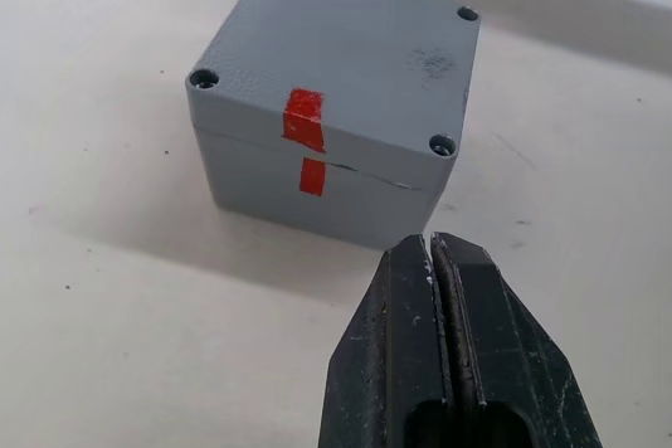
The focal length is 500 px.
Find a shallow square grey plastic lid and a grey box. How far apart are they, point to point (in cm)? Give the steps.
Shallow square grey plastic lid: pixel (385, 48), depth ≈ 15.1 cm
Grey box: pixel (326, 91), depth ≈ 13.7 cm
Difference across the image ≈ 2.3 cm
Depth difference = 15.1 − 13.7 = 1.4 cm
Distance = √(difference across the image² + depth difference²) = √(2.3² + 1.4²) = 2.7 cm
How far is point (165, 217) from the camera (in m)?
0.165
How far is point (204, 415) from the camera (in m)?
0.134
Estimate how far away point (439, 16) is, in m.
0.166
